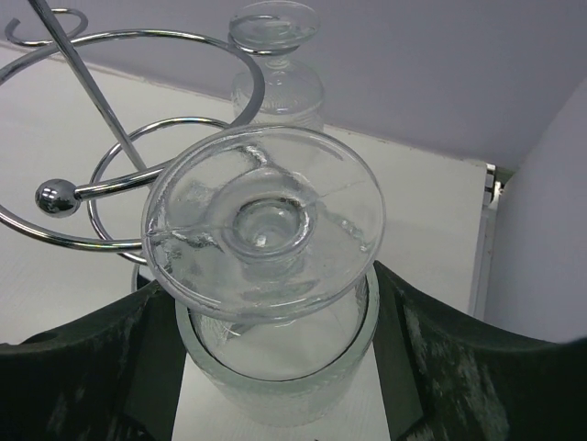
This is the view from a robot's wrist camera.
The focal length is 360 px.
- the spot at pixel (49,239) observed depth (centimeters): 14.8
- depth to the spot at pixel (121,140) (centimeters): 19.5
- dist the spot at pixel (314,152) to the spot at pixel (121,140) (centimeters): 13.7
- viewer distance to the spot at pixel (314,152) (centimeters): 10.6
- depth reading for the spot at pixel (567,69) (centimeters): 34.0
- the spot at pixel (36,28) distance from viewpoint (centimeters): 58.2
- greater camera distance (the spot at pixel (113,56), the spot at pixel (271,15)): spot at pixel (113,56)
